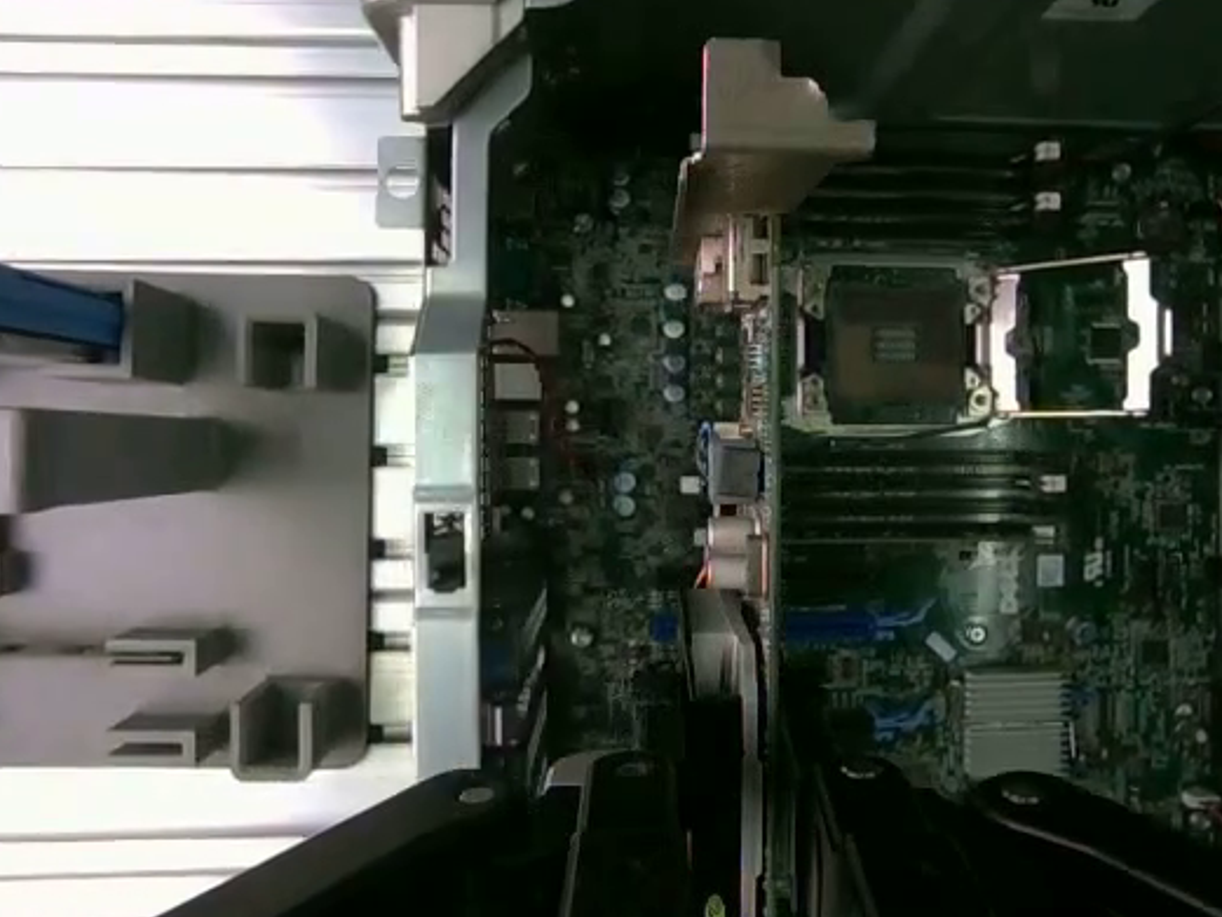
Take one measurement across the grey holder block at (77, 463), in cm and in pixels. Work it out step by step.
True size ~ 2.7 cm
Edges: (77, 413), (77, 503)
Size in pixels = 503 - 413 = 90 px
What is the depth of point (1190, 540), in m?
0.391
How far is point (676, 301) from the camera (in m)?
0.379
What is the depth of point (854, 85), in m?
0.347
